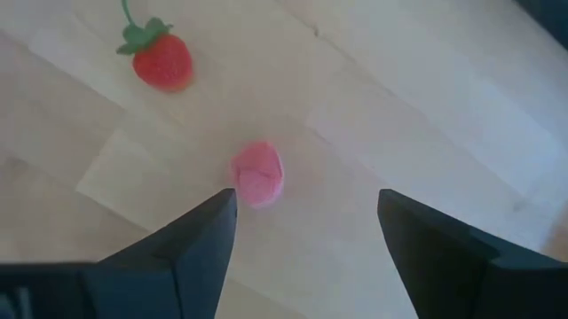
1. Where in the image do you see a strawberry, and how far from the camera (in m)?
163,58, 0.14 meters
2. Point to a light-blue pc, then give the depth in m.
The camera can't see the light-blue pc from here.
3. Does the photo show a pinker pc?
Yes.
